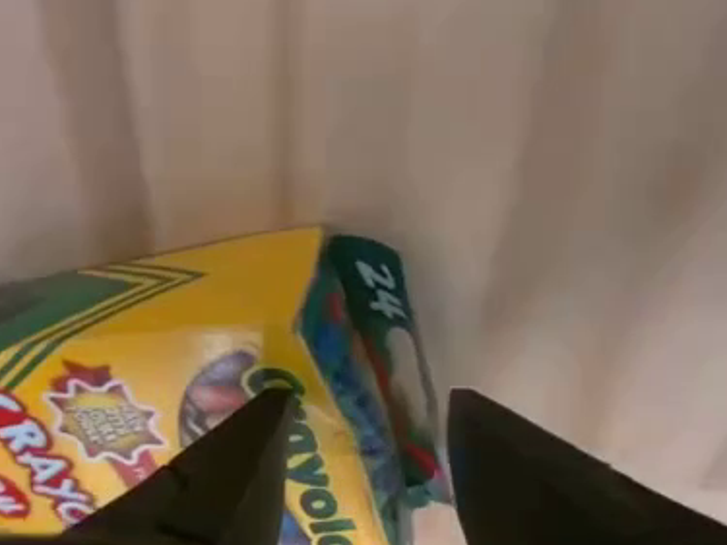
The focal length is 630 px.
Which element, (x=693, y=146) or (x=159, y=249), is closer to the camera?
(x=693, y=146)

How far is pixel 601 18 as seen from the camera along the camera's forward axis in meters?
0.084

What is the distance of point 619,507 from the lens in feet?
0.214

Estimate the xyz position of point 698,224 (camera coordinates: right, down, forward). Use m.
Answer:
(0.049, -0.007, 0.096)

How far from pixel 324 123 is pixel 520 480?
0.191 ft

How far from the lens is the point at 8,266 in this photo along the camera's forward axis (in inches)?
4.89

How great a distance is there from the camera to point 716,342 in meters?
0.107

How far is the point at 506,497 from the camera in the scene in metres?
0.080

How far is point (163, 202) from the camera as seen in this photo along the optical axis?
11.0 cm

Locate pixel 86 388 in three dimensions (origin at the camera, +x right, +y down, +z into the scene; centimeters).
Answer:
(-4.6, 1.9, 10.1)

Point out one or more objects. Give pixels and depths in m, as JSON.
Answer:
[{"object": "crayon box", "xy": [171, 427], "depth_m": 0.103}]

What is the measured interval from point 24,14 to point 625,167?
9.4 cm

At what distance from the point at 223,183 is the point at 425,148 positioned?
0.113 feet

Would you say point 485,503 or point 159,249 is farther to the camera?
point 159,249

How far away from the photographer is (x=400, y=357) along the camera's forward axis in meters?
0.112

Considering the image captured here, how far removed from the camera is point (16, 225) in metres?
0.118

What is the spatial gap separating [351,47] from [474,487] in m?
0.066
